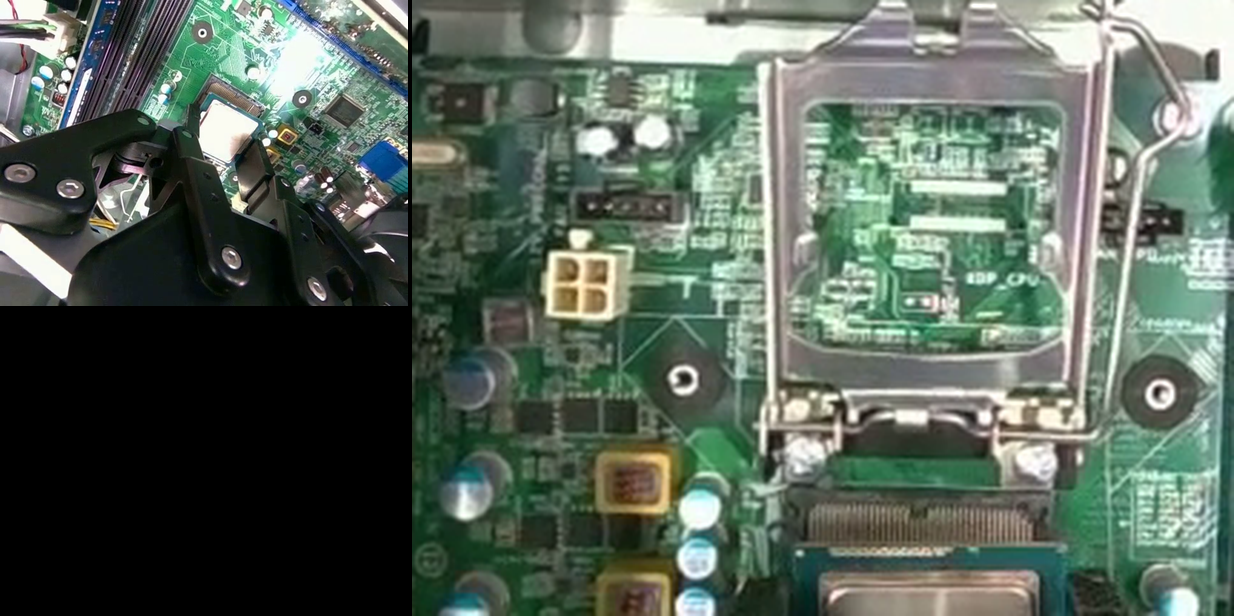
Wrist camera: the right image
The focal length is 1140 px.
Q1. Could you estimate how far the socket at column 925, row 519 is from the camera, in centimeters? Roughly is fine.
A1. Looks like 16cm.

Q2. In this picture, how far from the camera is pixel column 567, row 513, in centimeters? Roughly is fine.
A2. About 19cm from the camera.

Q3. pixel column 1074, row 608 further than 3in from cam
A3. Yes

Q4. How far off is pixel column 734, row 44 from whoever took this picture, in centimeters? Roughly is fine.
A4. The camera is 18cm from pixel column 734, row 44.

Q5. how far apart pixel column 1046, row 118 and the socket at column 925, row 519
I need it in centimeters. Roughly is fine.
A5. 6cm

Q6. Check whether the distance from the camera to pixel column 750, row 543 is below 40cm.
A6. Yes

